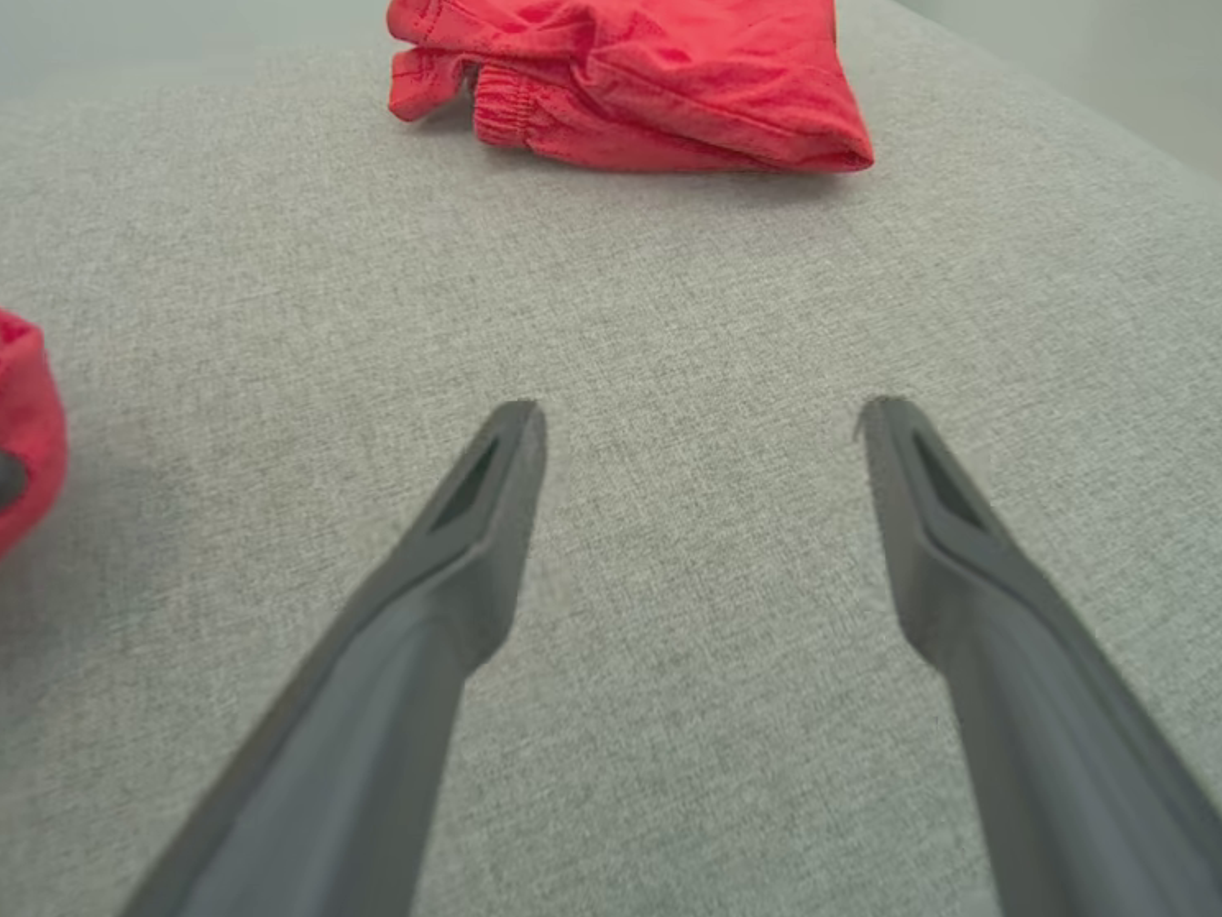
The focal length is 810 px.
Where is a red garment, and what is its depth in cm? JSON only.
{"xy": [649, 43], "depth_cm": 23.9}
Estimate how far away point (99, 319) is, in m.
0.216
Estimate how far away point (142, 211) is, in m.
0.252
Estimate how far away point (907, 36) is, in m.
0.340
